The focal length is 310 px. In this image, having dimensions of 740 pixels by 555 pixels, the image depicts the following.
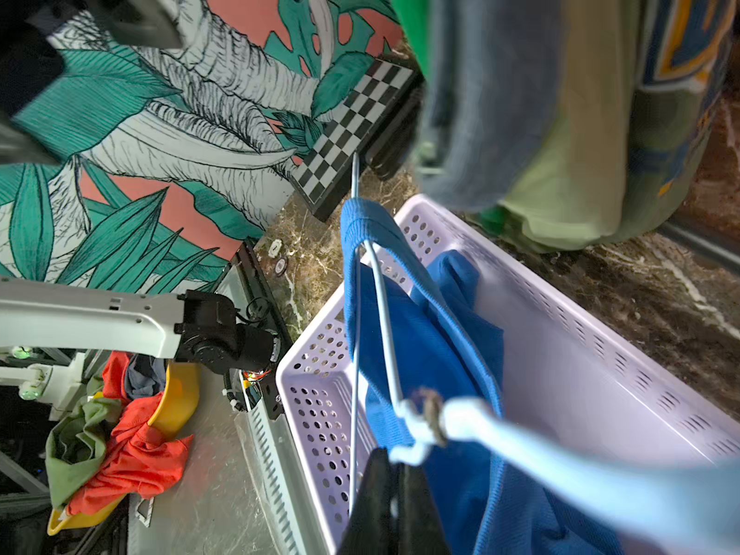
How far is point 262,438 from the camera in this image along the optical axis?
0.460 metres

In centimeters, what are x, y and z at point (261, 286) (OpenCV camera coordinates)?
(-20.7, 1.8, 61.4)

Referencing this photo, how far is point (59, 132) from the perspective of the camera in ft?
1.669

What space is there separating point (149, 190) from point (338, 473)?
0.576m

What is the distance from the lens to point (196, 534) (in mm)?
477

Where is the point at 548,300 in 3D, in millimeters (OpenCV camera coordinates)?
(129, 16, 215)

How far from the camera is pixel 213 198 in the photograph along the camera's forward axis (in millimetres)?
657

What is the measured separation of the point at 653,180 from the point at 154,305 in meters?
0.474

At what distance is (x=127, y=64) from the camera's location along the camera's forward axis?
503 millimetres

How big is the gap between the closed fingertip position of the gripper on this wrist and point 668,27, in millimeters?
164

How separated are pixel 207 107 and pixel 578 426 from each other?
0.683 meters

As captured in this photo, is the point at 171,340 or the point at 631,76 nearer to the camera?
the point at 631,76

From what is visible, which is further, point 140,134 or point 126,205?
point 126,205

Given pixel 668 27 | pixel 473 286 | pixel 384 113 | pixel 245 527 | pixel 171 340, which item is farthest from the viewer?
pixel 384 113

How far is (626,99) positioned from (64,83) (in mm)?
682

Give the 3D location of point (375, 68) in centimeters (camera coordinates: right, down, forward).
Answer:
(1.2, -35.1, 57.1)

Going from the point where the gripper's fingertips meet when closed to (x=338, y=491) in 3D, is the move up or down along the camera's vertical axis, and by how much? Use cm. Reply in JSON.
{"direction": "down", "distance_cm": 13.8}

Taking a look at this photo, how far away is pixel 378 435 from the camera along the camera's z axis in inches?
11.83

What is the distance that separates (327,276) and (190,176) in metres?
0.346

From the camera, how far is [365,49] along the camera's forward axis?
25.12 inches

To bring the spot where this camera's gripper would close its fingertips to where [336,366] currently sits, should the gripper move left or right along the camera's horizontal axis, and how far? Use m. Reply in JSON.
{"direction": "left", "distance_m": 0.047}

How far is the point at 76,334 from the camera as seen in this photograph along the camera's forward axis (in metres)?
0.346

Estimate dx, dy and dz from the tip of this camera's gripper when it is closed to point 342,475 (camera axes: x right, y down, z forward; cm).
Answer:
(-3.4, 13.4, 21.9)

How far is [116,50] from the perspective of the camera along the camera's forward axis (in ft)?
1.607

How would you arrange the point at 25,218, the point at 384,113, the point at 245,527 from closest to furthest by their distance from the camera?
the point at 245,527 < the point at 384,113 < the point at 25,218

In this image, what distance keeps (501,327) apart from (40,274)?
780 millimetres

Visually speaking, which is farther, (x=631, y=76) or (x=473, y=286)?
(x=473, y=286)
